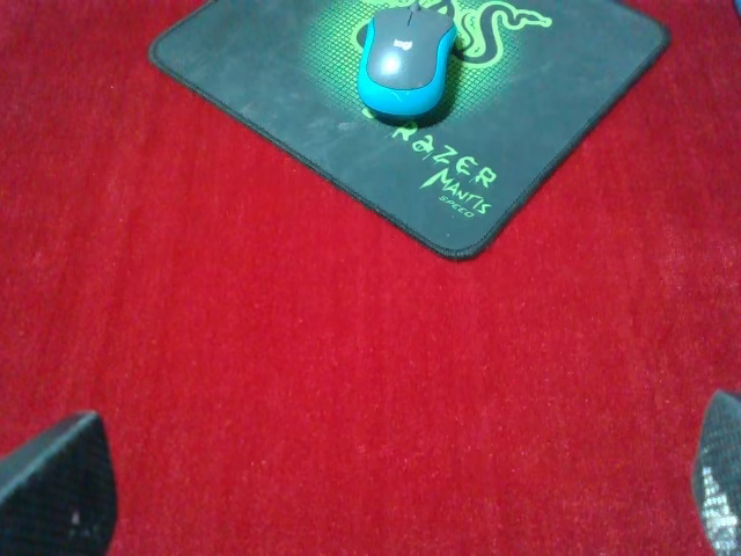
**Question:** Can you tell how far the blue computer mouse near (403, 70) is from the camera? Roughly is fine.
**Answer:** Around 43cm.

